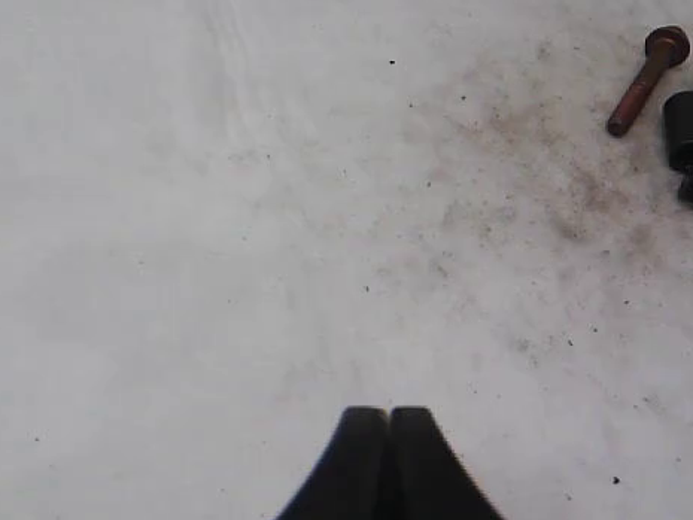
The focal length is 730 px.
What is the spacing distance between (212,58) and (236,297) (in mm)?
117

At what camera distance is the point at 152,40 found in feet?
0.988

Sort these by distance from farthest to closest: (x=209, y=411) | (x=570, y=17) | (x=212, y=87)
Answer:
(x=570, y=17)
(x=212, y=87)
(x=209, y=411)

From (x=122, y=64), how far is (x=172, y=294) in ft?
0.363

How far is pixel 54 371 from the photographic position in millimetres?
208

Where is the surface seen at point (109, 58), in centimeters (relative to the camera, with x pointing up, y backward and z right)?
(7.8, -29.1, -9.2)

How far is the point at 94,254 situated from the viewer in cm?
23.4

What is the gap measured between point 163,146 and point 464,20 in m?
0.162

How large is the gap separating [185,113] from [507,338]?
144 millimetres

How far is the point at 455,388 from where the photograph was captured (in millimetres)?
223

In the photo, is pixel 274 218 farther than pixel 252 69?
No

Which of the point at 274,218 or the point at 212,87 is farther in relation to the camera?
the point at 212,87

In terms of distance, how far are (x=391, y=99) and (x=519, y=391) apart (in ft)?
0.447

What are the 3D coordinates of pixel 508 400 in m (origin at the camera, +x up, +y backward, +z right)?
(-0.043, -0.223, 0.050)

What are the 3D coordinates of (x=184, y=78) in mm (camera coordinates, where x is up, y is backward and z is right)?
(71, -290, -63)

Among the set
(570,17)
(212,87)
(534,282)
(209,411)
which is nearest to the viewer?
(209,411)

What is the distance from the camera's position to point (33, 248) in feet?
0.762

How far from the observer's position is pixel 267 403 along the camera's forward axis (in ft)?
0.694

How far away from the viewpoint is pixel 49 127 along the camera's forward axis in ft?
0.866

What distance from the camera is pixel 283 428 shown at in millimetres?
208

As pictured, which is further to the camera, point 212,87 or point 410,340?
point 212,87

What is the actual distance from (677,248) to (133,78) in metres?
0.216

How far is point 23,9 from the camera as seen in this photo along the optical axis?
0.301m
